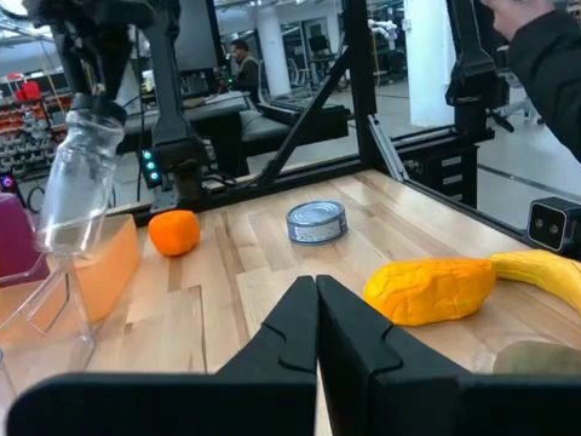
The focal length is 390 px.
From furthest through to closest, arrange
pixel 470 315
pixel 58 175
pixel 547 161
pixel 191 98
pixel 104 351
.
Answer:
1. pixel 547 161
2. pixel 191 98
3. pixel 58 175
4. pixel 104 351
5. pixel 470 315

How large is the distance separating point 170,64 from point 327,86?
288 millimetres

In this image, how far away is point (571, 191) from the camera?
2172 millimetres

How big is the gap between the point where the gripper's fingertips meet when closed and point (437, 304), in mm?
261

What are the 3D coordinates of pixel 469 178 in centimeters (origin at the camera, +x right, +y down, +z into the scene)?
(38.4, -8.5, 85.3)

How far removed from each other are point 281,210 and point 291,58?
12.144 ft

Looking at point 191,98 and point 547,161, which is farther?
point 547,161

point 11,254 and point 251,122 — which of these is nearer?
point 11,254

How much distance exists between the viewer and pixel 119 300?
0.481 metres

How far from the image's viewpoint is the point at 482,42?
0.792 meters

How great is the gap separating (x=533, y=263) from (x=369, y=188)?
36.2 centimetres

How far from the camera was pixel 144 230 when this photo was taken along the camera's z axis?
0.699m

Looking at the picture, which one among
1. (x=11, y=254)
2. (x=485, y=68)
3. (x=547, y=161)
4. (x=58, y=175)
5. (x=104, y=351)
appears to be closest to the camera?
(x=104, y=351)

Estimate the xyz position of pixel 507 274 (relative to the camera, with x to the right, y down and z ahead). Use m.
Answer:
(0.207, 0.054, 0.376)

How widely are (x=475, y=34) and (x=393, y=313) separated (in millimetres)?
691

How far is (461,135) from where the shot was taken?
83.8 cm

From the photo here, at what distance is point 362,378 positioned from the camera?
0.064 meters

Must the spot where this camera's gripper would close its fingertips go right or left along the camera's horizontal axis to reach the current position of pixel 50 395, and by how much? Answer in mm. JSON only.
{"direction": "left", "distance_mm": 29}

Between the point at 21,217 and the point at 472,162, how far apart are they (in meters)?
0.828

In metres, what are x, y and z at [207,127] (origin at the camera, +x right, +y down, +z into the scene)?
(-0.223, -0.242, 1.047)

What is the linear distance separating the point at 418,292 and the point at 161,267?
36.3 cm

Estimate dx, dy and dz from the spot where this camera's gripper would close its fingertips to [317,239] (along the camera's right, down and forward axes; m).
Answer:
(0.029, 0.008, 0.419)

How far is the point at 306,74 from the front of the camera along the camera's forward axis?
159.82 inches

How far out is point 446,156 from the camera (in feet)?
2.725

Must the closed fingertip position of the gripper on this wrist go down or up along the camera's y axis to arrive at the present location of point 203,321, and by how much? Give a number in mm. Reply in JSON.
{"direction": "down", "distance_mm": 89}

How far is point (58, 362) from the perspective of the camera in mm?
387

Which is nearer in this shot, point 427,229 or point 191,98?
point 427,229
